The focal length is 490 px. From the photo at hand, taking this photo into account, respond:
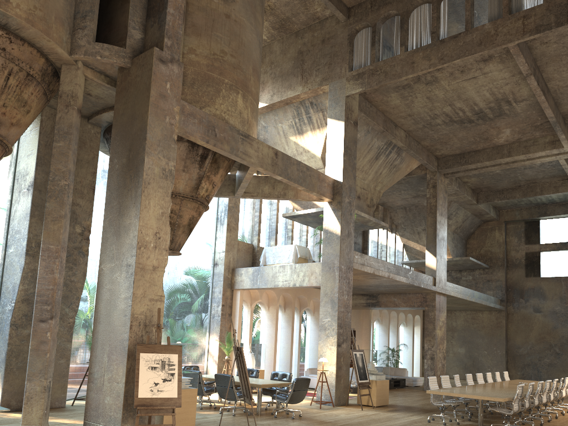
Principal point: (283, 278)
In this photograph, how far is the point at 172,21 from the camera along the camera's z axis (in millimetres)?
8493

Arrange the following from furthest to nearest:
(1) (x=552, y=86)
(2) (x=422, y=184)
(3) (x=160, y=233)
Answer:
(2) (x=422, y=184), (1) (x=552, y=86), (3) (x=160, y=233)

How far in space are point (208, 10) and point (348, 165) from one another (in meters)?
5.49

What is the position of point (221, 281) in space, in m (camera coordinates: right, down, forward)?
(-2.12, 0.09, 16.41)

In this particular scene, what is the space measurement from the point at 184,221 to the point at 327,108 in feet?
21.8

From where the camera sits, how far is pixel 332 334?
1335 cm

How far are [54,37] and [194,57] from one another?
319 cm

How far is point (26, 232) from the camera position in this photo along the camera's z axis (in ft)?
32.5

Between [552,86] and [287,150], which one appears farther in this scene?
[287,150]

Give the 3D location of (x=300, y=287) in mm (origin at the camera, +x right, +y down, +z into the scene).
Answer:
(497, 247, 14810)

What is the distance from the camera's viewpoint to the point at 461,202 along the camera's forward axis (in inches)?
940

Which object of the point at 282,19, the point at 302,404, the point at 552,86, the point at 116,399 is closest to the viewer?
the point at 116,399

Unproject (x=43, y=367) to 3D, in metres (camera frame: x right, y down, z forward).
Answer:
(-3.94, 1.45, 7.98)

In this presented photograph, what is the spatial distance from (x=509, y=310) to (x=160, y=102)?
77.1 ft

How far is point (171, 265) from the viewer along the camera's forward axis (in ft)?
190

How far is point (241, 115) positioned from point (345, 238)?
4.58 metres

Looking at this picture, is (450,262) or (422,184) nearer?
(422,184)

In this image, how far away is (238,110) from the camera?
1110 cm

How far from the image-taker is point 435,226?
19.6 m

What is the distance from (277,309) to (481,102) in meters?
9.62

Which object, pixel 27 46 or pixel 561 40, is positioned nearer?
pixel 27 46

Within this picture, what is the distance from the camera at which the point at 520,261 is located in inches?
1034

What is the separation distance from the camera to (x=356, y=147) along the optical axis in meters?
14.5
